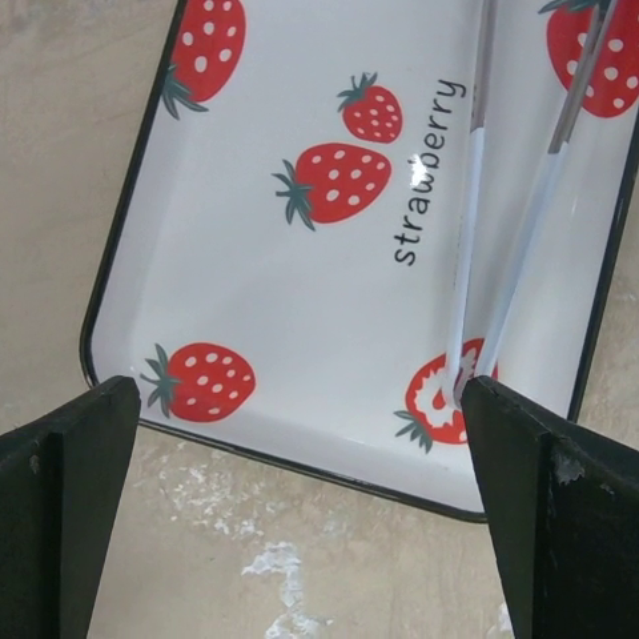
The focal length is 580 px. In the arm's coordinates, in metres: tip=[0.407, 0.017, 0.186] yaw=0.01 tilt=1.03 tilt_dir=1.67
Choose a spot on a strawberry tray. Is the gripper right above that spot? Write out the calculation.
Strawberry tray: pixel (269, 306)
Where the gripper would land: (349, 394)
Gap right in the image: about -0.044 m
Gap up in the image: about 0.048 m
Image right, in the arm's axes = (cos(yaw), sin(yaw)) = (cos(0.01), sin(0.01)) = (1.000, 0.010)
Image up, in the arm's axes = (-sin(yaw), cos(yaw)) = (-0.010, 1.000)
Move = gap right * image right + gap up * image up = -0.044 * (1.000, 0.010) + 0.048 * (-0.010, 1.000) = (-0.044, 0.048) m
New position = tip + move = (0.407, 0.017) + (-0.044, 0.048) = (0.363, 0.065) m
Length of the move = sqrt((-0.044)^2 + 0.048^2) = 0.065 m
Lined up (within 0.02 m)? 0.065 >= 0.02, so no
